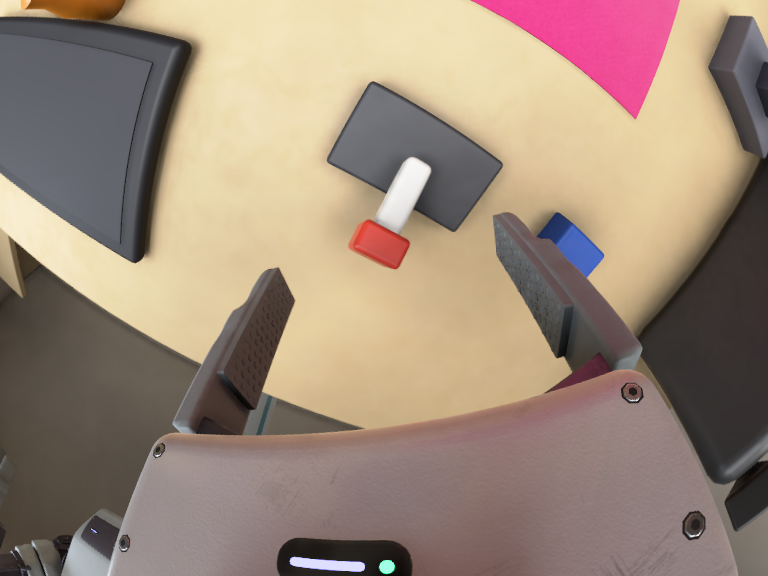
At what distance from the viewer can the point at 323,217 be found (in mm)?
220

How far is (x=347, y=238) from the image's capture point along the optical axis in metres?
0.230

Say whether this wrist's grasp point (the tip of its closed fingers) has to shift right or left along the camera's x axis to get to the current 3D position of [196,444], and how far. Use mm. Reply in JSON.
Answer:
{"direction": "left", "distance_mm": 41}

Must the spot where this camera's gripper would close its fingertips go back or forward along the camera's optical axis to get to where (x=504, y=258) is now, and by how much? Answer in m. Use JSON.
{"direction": "back", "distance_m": 0.019}

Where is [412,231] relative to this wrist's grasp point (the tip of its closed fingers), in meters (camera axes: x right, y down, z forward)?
(0.020, -0.029, 0.081)

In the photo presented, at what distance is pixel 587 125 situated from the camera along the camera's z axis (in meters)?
0.172

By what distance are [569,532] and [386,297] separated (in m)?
0.237

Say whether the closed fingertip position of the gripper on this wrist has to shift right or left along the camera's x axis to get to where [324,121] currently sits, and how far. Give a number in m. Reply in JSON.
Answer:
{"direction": "left", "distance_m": 0.041}

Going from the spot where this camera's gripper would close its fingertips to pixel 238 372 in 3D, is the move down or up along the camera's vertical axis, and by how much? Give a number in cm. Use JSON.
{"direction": "down", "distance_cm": 4.3}

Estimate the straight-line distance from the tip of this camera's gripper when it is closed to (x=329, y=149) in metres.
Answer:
0.101

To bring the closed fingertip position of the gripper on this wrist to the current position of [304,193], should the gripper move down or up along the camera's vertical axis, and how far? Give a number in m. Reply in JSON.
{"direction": "up", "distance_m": 0.055}

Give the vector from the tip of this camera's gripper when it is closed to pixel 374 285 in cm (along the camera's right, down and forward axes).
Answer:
(-0.9, 1.1, 10.8)

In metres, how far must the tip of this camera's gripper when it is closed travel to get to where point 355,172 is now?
0.074

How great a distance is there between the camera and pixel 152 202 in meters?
0.208

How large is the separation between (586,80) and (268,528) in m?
0.274

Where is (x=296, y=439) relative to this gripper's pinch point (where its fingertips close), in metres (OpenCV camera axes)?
(-0.017, 0.040, -0.096)

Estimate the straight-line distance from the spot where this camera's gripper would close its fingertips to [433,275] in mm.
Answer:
109

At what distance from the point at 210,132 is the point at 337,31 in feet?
0.373

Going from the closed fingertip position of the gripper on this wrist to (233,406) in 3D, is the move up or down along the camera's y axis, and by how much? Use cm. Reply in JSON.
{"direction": "down", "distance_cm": 5.5}

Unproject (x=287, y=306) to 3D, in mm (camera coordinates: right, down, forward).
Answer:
(-47, 9, 147)
